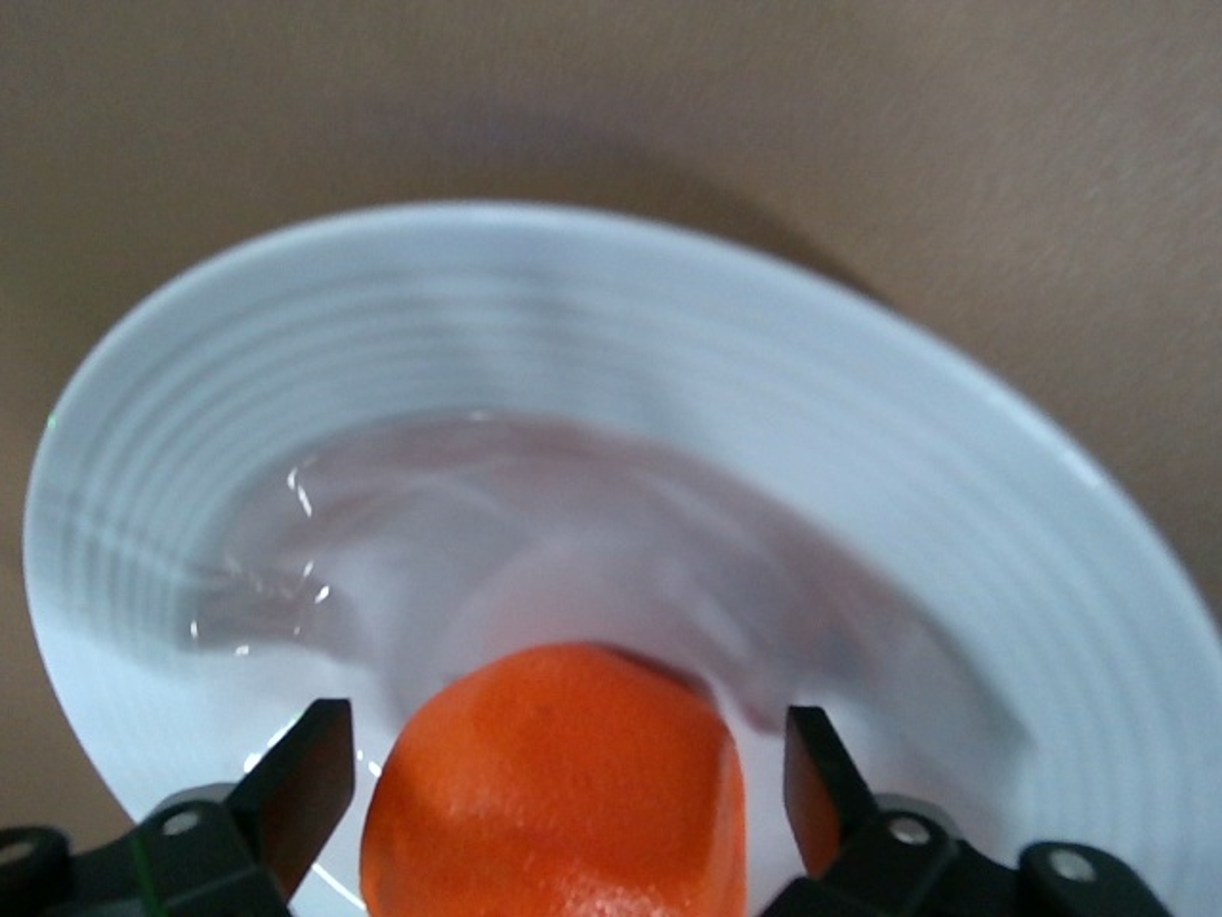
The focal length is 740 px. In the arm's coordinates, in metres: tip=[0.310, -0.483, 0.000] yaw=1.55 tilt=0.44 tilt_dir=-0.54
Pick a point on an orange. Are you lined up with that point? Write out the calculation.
Orange: pixel (554, 784)
Spot straight below the gripper: (576, 731)
Offset right in the picture ≈ 0.008 m (measured parallel to the ground, though from here the point appears left of the landing spot)
Offset up in the picture ≈ 0.029 m (measured parallel to the ground, though from here the point appears below the landing spot)
Picture right, in the arm's axes = (cos(yaw), sin(yaw)) = (cos(1.55), sin(1.55)) = (0.021, 1.000)
Picture up, in the arm's axes = (-sin(yaw), cos(yaw)) = (-1.000, 0.021)
Move = offset right × picture right + offset up × picture up = 0.008 × (0.021, 1.000) + 0.029 × (-1.000, 0.021) = (-0.029, 0.009) m
Goal = tip + move = (0.310, -0.483) + (-0.029, 0.009) = (0.281, -0.474) m
Length of the move = √((-0.029)² + 0.009²) = 0.030 m
Lined up (within 0.02 m)? 0.030 ≥ 0.02, so no
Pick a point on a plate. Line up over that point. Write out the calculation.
Plate: pixel (631, 363)
Spot straight below the gripper: (576, 731)
Offset right in the picture ≈ 0.017 m
Offset up in the picture ≈ 0.094 m
Picture right, in the arm's axes = (cos(yaw), sin(yaw)) = (cos(1.55), sin(1.55)) = (0.021, 1.000)
Picture up, in the arm's axes = (-sin(yaw), cos(yaw)) = (-1.000, 0.021)
Move = offset right × picture right + offset up × picture up = 0.017 × (0.021, 1.000) + 0.094 × (-1.000, 0.021) = (-0.094, 0.019) m
Goal = tip + move = (0.310, -0.483) + (-0.094, 0.019) = (0.216, -0.464) m
Length of the move = √((-0.094)² + 0.019²) = 0.096 m
Lined up before moving (within 0.02 m)? 0.096 ≥ 0.02, so no
